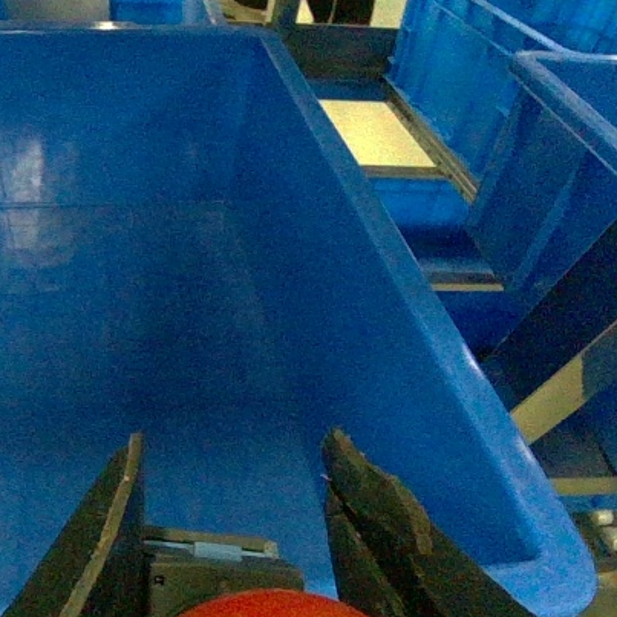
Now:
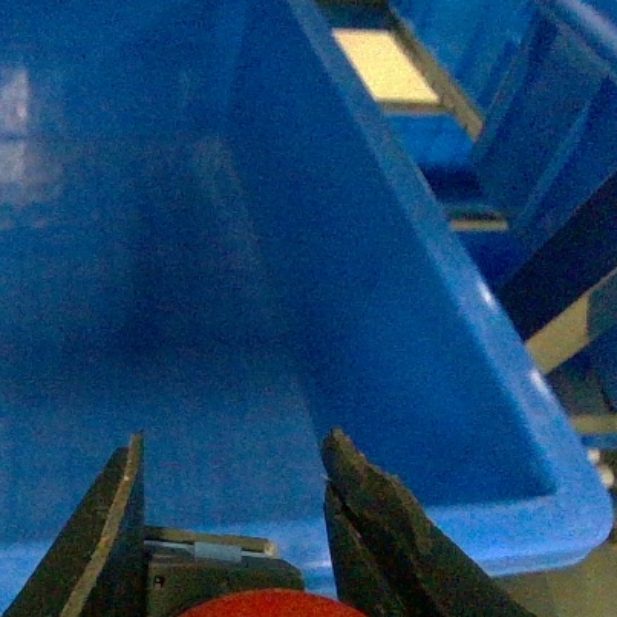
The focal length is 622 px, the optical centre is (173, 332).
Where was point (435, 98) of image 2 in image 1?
[432, 164]
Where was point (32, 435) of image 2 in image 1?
[41, 495]
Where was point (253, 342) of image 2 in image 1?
[256, 402]
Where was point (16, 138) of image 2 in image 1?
[29, 206]
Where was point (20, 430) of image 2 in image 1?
[29, 490]
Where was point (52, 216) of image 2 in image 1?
[63, 281]
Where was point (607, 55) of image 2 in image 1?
[586, 131]
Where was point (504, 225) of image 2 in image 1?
[500, 286]
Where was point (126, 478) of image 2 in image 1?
on the gripper
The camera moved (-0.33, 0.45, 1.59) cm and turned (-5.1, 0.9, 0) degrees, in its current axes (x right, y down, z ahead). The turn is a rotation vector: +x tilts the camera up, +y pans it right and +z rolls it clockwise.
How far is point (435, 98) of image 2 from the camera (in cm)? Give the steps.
Same point in image 1: (432, 164)
Lens distortion: small
With the camera's turn undone = (432, 164) rotated by (5.1, -0.9, 0) degrees = (428, 104)
Disparity in x = 428 - 435 = -7 px, too small to triangulate
Depth ~ 80.6 cm
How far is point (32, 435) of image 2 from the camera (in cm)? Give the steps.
Same point in image 1: (41, 495)
Lens distortion: small
With the camera's turn undone = (41, 495) rotated by (5.1, -0.9, 0) degrees = (33, 437)
Disparity in y = 437 - 435 = 2 px, too small to triangulate
Depth ~ 38.8 cm
